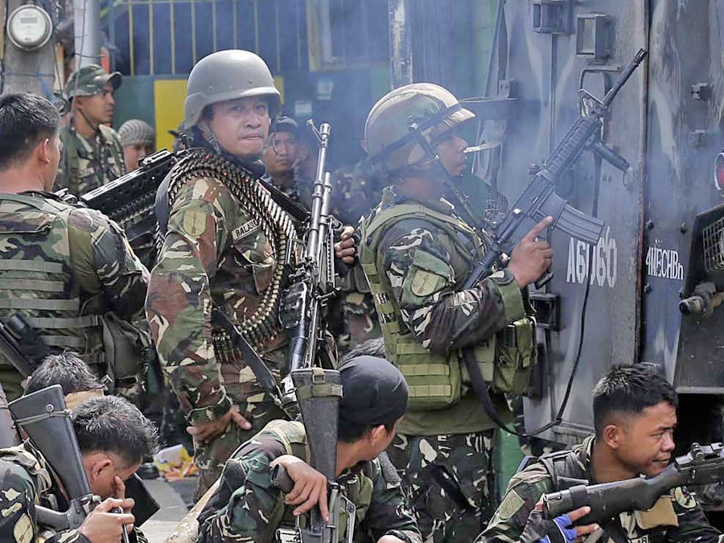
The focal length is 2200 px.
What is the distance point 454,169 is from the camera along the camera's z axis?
6.68 m

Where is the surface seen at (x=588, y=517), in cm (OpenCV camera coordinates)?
(55, 60, 535)

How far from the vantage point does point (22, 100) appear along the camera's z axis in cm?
628

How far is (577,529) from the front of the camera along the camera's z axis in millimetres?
5361

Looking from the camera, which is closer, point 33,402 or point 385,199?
point 33,402

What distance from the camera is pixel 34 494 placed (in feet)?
17.1

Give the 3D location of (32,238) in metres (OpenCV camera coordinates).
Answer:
(-0.93, -0.09, 6.18)

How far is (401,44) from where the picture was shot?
918 cm

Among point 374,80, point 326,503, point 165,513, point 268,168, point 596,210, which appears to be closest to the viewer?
point 326,503

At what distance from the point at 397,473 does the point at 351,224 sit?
2147 mm

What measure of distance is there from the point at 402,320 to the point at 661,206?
0.97 m

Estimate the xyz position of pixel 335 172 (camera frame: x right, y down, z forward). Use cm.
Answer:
(-10, -38, 844)

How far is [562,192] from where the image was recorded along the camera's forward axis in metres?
6.35

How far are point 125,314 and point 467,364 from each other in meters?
1.01

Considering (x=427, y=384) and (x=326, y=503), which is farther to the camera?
(x=427, y=384)

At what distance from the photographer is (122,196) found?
25.0 ft

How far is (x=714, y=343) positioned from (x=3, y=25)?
7.72 meters

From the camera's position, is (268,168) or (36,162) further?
(268,168)

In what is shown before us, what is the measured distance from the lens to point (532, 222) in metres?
6.27

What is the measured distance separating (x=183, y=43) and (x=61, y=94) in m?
5.24

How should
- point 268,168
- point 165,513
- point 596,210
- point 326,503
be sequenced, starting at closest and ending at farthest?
point 326,503
point 596,210
point 268,168
point 165,513

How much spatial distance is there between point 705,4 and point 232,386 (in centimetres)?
191

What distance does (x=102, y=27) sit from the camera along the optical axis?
18.2m
